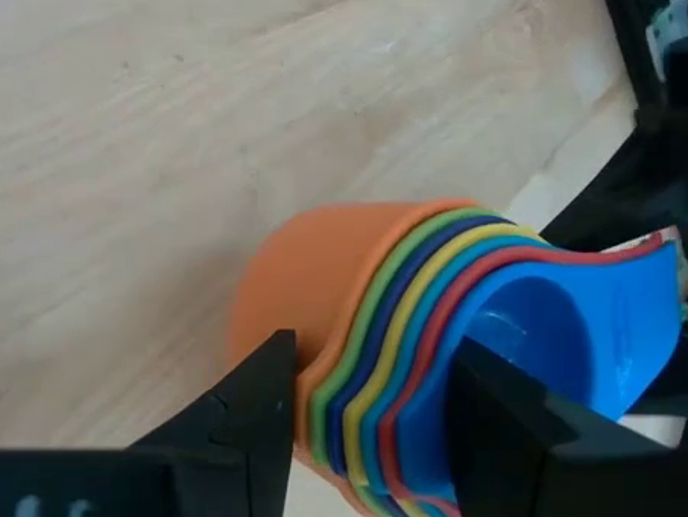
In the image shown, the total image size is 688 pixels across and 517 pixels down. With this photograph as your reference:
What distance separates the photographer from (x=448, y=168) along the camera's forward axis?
0.269 meters

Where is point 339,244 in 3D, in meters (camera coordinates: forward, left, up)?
(0.111, 0.001, 0.003)

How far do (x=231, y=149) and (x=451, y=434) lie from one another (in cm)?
13.1

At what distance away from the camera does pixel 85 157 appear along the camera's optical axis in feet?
0.473

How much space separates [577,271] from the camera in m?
0.118

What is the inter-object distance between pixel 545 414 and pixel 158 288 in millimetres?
124

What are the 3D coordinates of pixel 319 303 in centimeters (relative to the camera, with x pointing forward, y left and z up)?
(10.4, 0.5, -1.0)

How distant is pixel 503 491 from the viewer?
0.229 feet

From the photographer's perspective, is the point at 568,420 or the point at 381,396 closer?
the point at 568,420

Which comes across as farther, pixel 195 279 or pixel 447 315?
pixel 195 279

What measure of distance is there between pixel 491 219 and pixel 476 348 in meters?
0.032

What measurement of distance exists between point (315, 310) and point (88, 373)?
8.0 centimetres

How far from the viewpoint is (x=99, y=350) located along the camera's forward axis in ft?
0.463

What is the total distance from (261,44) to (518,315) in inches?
5.63

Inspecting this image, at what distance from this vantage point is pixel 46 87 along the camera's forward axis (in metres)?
0.139

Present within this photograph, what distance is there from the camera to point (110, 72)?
5.98 inches

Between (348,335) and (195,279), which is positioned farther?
(195,279)

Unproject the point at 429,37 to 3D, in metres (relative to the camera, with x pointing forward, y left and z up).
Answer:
(0.270, -0.045, 0.119)

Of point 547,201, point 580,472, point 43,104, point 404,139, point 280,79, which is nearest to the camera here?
point 580,472

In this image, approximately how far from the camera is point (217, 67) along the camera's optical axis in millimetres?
179

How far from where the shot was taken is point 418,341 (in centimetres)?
9.2

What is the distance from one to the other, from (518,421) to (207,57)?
16.3 cm

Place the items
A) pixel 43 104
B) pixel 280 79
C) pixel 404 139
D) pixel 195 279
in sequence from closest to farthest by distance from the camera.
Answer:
1. pixel 43 104
2. pixel 195 279
3. pixel 280 79
4. pixel 404 139
